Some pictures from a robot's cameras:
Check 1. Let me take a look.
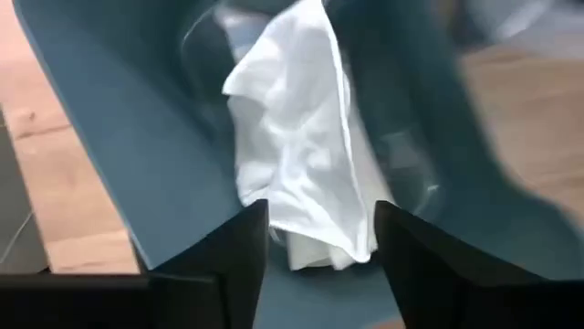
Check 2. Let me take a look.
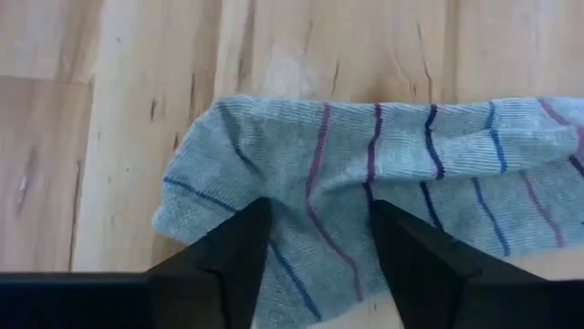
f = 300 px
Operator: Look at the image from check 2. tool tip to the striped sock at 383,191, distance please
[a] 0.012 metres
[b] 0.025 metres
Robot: b
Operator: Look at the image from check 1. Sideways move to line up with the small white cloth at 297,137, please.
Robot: 0.009 metres to the left
